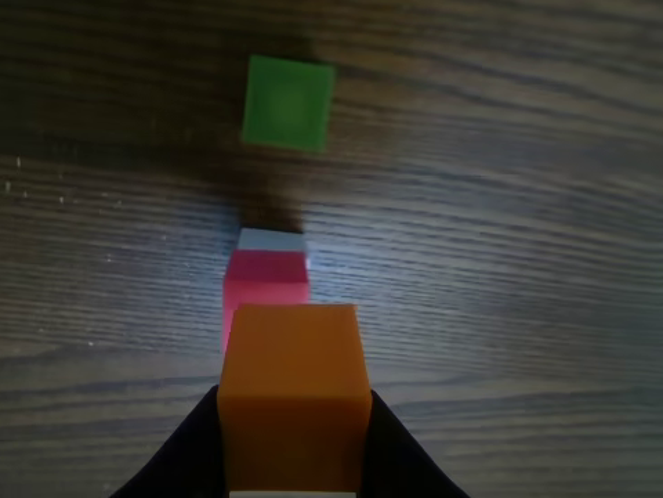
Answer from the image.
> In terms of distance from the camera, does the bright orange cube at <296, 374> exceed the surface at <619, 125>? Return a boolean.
false
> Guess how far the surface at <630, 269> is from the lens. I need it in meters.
0.203 meters
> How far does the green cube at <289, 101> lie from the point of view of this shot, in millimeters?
137 millimeters
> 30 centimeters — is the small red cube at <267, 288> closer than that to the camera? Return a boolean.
true
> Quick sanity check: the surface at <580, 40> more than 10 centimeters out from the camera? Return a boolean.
true
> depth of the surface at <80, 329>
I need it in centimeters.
18.1 centimeters
